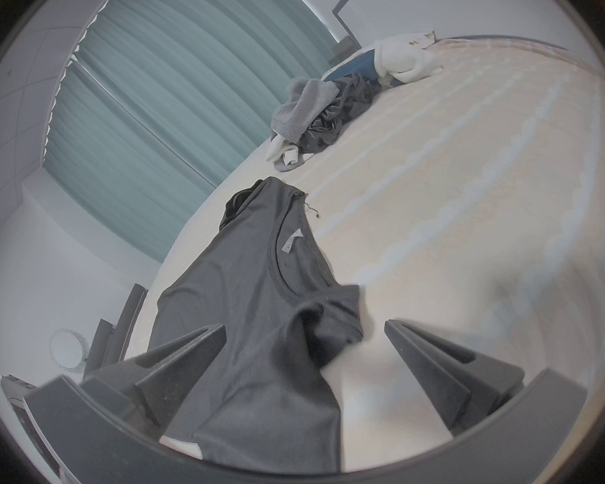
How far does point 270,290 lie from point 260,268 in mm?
41

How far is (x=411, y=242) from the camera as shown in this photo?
0.116 m

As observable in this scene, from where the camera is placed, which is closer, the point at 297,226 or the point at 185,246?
the point at 297,226

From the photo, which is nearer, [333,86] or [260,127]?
[333,86]

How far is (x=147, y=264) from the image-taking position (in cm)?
196.3

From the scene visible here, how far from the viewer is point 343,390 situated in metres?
0.088

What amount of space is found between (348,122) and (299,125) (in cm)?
12.7

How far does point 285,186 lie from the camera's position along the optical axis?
0.294 metres

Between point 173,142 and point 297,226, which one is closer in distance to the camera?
point 297,226

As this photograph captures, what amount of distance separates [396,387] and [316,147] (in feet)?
1.156

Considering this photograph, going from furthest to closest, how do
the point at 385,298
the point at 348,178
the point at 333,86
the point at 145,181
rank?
the point at 145,181, the point at 333,86, the point at 348,178, the point at 385,298

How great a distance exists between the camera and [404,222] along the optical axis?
129mm

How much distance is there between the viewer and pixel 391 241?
12.8 cm

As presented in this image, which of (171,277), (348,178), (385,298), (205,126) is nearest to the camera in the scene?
(385,298)

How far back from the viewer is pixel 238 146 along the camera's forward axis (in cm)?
137.4

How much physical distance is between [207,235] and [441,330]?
598 millimetres

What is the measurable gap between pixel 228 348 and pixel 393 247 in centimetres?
19.8

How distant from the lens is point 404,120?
20.7cm

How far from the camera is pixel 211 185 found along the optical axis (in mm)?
1571

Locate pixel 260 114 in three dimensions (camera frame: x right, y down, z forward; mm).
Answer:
(-352, -1064, 1233)

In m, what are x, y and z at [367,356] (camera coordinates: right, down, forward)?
(0.041, 0.071, 0.093)

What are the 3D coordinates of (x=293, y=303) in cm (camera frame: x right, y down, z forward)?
(-0.8, 5.5, 15.3)

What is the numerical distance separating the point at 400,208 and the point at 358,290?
79 millimetres
